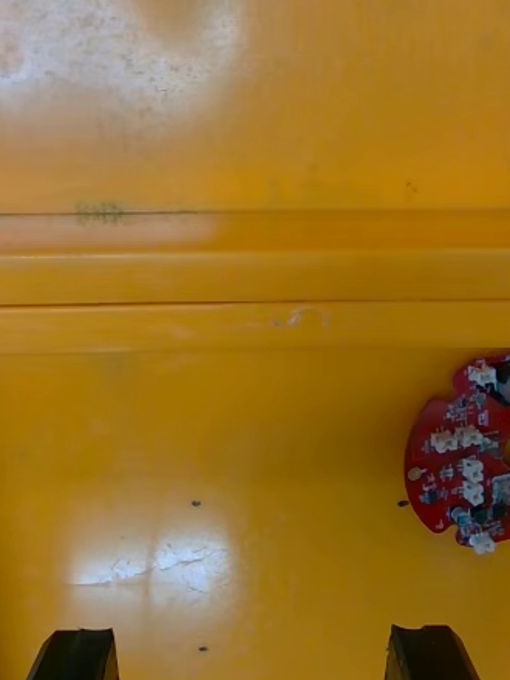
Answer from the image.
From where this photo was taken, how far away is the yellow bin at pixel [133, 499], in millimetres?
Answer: The yellow bin at pixel [133, 499] sits 274 millimetres from the camera.
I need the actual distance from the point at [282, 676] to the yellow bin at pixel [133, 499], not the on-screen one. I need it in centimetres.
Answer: Between the point at [282, 676] and the yellow bin at pixel [133, 499], the distance is 12.7 centimetres.
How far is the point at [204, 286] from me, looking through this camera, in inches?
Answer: From the viewpoint of this photo, the point at [204, 286] is 7.0 inches away.
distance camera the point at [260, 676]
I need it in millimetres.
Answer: From where the picture was taken, the point at [260, 676] is about 307 millimetres away.
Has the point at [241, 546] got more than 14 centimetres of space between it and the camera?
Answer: yes
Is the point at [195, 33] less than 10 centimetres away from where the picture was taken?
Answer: no
